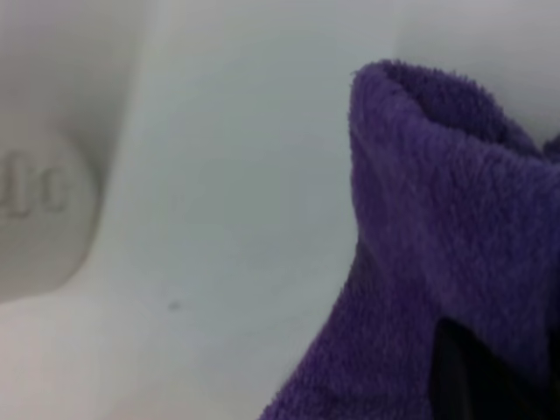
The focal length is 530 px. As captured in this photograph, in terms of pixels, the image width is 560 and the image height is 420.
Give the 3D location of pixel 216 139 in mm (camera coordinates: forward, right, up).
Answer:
(159, -18, 22)

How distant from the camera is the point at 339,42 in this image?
5.54 inches

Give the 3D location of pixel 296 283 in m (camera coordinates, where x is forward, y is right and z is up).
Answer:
(0.146, 0.006, -0.019)

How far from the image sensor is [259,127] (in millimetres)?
149

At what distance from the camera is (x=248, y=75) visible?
0.155 m

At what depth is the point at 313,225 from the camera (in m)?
0.143

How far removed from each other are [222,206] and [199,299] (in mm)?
29

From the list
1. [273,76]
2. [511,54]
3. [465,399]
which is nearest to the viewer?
[465,399]

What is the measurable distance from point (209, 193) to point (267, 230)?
0.074ft

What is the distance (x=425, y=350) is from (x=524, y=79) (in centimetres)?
6.9

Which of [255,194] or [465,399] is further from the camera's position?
[255,194]

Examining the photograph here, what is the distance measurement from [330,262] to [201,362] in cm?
5.1

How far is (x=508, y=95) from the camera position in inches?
4.84

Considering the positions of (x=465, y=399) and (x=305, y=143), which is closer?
(x=465, y=399)

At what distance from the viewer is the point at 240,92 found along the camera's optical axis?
153 millimetres

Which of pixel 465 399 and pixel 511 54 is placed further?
pixel 511 54

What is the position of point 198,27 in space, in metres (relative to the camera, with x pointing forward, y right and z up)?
(0.161, -0.023, 0.056)

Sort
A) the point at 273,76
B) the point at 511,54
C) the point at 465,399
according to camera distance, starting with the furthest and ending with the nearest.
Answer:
1. the point at 273,76
2. the point at 511,54
3. the point at 465,399

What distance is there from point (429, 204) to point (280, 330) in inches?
2.15

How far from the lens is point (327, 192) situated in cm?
14.1

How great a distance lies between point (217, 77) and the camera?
0.524 ft

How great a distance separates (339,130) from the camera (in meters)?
0.141

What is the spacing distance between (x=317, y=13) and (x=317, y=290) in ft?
0.244
